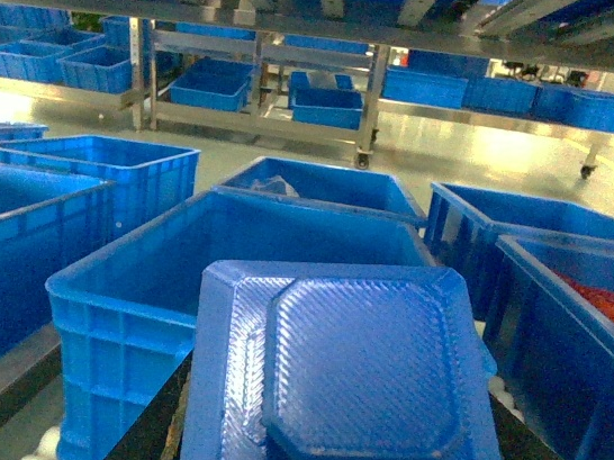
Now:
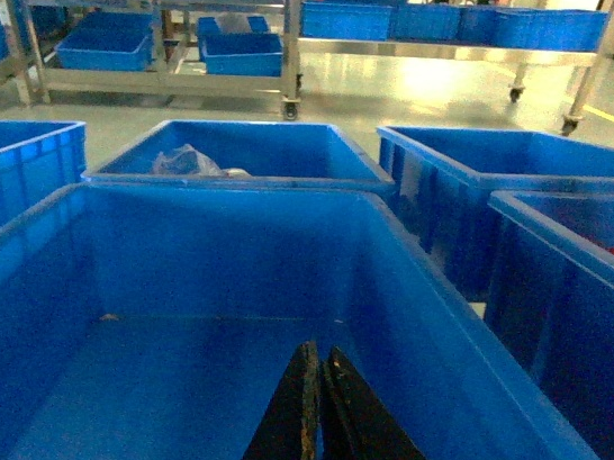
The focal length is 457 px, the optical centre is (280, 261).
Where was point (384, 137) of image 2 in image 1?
[434, 191]
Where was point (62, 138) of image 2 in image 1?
[184, 160]
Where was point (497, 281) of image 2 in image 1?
[496, 301]
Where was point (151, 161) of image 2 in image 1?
[248, 185]
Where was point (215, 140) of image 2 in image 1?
[297, 176]
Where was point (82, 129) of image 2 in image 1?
[197, 155]
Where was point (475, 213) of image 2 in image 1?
[489, 252]
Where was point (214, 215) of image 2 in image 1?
[296, 224]
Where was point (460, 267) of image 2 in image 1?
[474, 292]
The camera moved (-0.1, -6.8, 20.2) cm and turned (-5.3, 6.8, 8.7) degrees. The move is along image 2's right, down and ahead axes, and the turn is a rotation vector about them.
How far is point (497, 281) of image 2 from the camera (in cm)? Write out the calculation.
Same point in image 1: (496, 301)
Lens distortion: small
Corrected for the turn = (496, 301) rotated by (5.3, -6.8, -8.7) degrees = (433, 230)
Parallax in x = 433 − 497 = -64 px
Pixels from centre = 433 − 280 = 153 px
Depth = (focal length × move right − pixels from centre × move ahead) ÷ parallax = (457 × (-0.1) − 153 × 20.2) ÷ (-64) = (-45.7 − 3090.6) ÷ (-64) = -3136.3 ÷ (-64) = 49.0 cm
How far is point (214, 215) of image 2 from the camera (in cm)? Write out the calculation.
Same point in image 1: (296, 224)
Lens distortion: small
Corrected for the turn = (296, 224) rotated by (5.3, -6.8, -8.7) degrees = (233, 183)
Parallax in y = 183 − 215 = -32 px
Pixels from centre = 183 − 261 = -78 px
Depth = (focal length × move down − pixels from centre × move ahead) ÷ parallax = (457 × (-6.8) − (-78) × 20.2) ÷ (-32) = (-3107.6 − (-1575.6)) ÷ (-32) = -1532 ÷ (-32) = 47.9 cm
